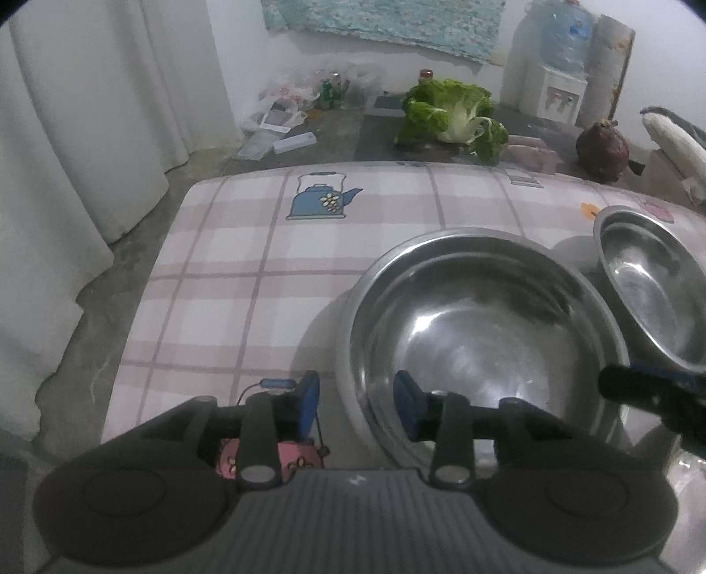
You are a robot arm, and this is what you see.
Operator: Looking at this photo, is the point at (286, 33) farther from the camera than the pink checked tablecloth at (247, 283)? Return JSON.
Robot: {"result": true}
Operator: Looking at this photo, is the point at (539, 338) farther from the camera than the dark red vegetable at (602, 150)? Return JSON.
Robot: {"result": false}
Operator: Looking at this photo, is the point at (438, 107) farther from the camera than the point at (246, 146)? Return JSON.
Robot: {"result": false}
